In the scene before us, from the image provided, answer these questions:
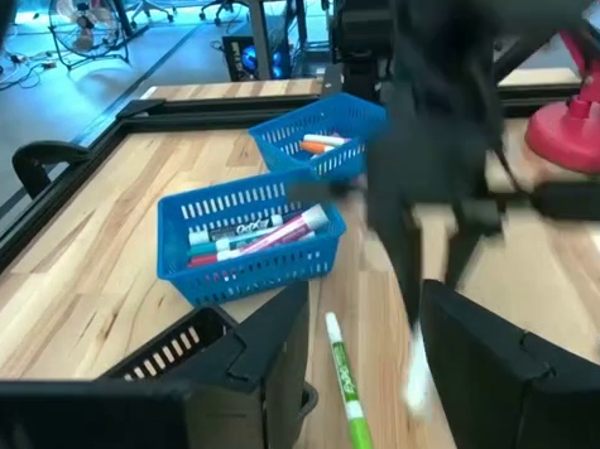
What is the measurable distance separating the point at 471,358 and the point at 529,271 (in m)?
0.321

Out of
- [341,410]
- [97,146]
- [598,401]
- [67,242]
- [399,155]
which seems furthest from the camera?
[97,146]

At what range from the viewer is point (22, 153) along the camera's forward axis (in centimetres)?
55.4

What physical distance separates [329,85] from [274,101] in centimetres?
9.1

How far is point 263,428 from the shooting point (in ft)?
0.199

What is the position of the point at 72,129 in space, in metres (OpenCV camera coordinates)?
(-1.538, -0.648, 2.890)

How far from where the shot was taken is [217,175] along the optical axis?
0.529 metres

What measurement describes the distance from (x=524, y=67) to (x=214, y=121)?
52.3cm

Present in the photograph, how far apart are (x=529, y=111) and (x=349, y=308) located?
422 mm

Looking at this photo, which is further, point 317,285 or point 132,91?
point 132,91

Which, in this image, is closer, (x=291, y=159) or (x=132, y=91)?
(x=291, y=159)

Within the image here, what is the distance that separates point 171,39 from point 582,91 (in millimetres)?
4602

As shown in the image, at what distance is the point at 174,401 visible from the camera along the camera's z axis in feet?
0.117

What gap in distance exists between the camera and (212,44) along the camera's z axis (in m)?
4.039

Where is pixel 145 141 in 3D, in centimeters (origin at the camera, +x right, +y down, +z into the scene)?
(-22.8, -12.3, 62.8)

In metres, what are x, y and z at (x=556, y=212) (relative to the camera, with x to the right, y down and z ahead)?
(0.125, -0.006, 0.190)

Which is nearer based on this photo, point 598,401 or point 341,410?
point 598,401

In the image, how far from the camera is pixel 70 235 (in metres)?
0.468

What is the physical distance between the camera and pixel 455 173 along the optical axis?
18.0 cm

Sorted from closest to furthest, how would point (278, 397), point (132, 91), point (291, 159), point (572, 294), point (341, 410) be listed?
1. point (278, 397)
2. point (341, 410)
3. point (572, 294)
4. point (291, 159)
5. point (132, 91)

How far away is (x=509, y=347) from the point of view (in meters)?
0.066

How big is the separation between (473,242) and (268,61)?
1.874m

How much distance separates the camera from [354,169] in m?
0.476
